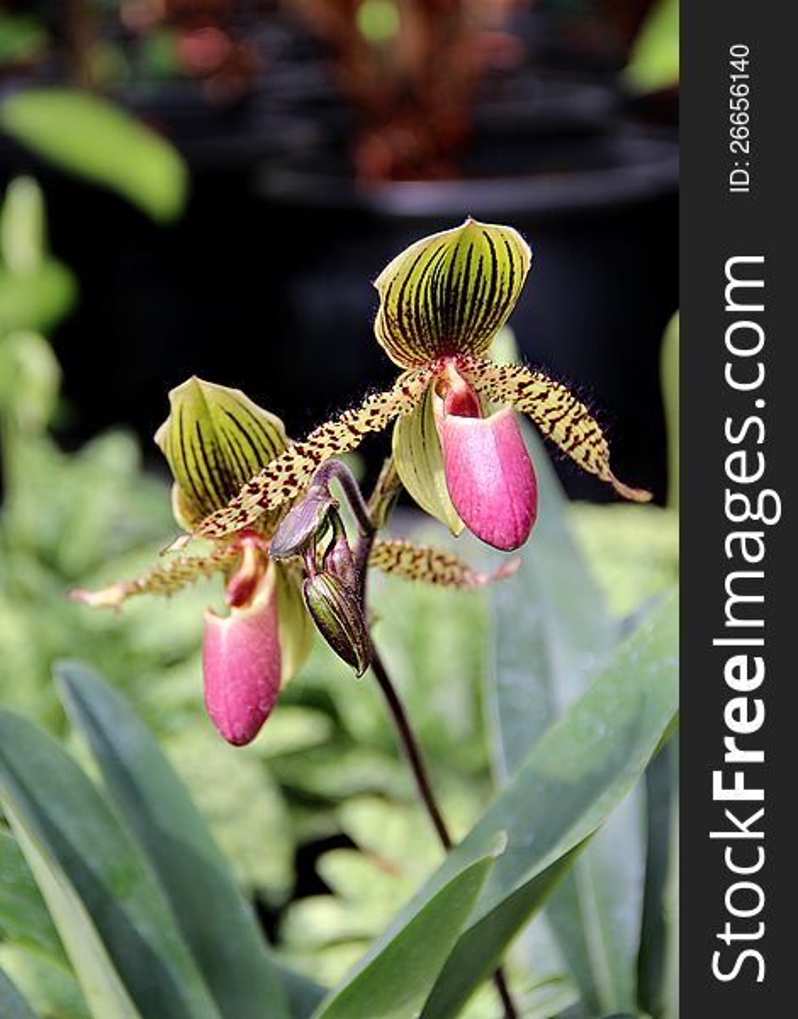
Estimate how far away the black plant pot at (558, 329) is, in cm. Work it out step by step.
Edges: (284, 311), (676, 311)
Real span ≈ 30.3 cm
Apparent span = 676 - 284 = 392 px
Focal length ≈ 2740 px
Distance = focal length × real span / apparent span = 2740 × 30.3 / 392 = 211.8 cm
